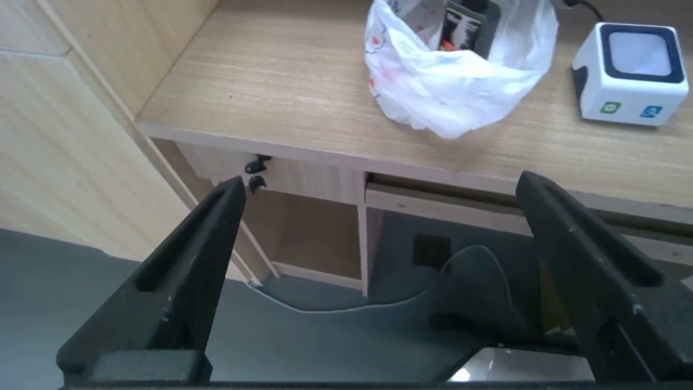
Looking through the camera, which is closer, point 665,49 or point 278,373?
point 665,49

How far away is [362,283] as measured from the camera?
977mm

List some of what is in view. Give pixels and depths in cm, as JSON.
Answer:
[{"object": "bag", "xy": [454, 66], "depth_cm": 32.8}]

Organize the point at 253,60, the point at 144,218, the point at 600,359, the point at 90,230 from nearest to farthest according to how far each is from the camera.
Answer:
1. the point at 600,359
2. the point at 253,60
3. the point at 144,218
4. the point at 90,230

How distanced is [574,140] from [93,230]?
107.8 cm

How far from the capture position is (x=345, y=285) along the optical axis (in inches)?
41.94

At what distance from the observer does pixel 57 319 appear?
109.3cm

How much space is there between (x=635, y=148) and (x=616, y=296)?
0.470m

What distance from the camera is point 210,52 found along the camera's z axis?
0.557 meters

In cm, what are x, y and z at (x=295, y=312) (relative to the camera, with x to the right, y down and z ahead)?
(-14.2, 33.2, 105.8)

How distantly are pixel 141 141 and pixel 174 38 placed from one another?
0.167 meters

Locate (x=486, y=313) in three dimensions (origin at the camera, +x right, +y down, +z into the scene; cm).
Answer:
(41.4, 32.3, 101.4)

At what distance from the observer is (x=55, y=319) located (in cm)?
109.5

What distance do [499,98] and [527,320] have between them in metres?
0.876

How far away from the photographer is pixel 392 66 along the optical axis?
0.406 m

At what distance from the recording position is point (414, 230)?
1163 millimetres

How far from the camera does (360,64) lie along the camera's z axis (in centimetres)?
52.8

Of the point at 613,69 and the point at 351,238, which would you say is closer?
the point at 613,69
